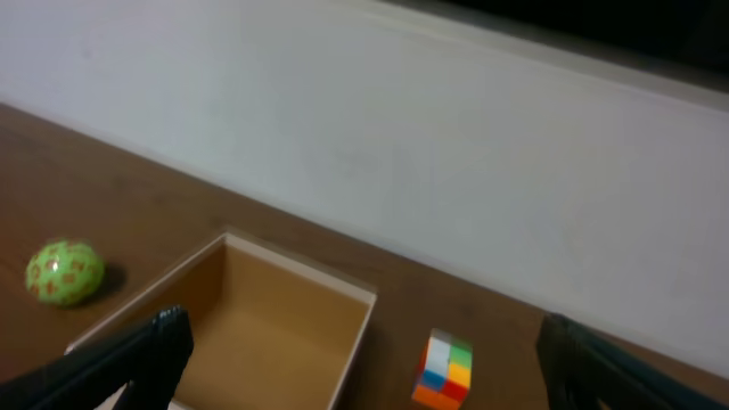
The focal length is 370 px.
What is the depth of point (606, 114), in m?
0.47
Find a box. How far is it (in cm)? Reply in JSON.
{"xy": [279, 312], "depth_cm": 43.2}
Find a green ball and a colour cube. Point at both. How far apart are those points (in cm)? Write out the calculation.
Green ball: at (64, 272), depth ≈ 37.2 cm
Colour cube: at (444, 370), depth ≈ 38.4 cm
Difference in the image plane ≈ 40.3 cm
Depth difference = 38.4 - 37.2 = 1.2 cm
Straight-line distance = √(difference in the image plane² + depth difference²) = √(40.3² + 1.2²) = 40.3 cm
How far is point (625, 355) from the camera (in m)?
0.07
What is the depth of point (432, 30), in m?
0.49
